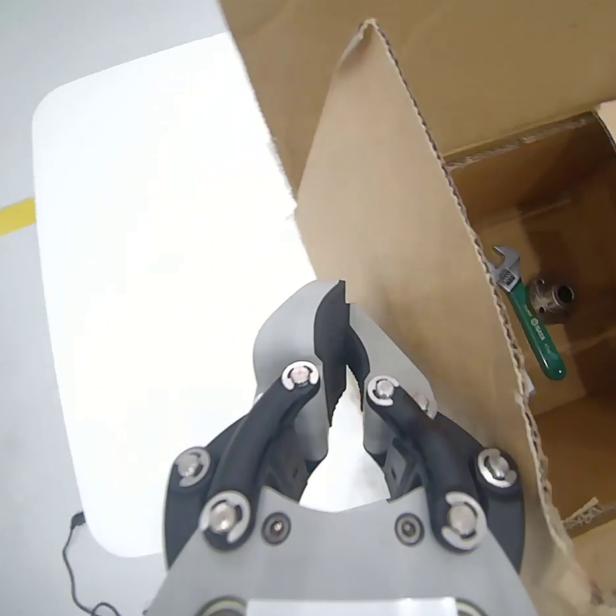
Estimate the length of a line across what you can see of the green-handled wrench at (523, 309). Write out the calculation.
True span ≈ 15.4 cm
Opposite edges: (497, 246), (553, 380)
Span in the image = √((553 − 497)² + (380 − 246)²) = 145 px
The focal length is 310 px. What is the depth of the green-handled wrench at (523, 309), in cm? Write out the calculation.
Distance = focal length × true span / span in the image = 310 × 15.4 / 145 = 32.9 cm
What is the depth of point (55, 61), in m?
1.09
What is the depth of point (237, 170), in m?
0.36
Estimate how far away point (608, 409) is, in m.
0.28
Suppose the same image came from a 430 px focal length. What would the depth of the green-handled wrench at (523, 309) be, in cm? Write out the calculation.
Distance = focal length × true span / span in the image = 430 × 15.4 / 145 = 45.7 cm
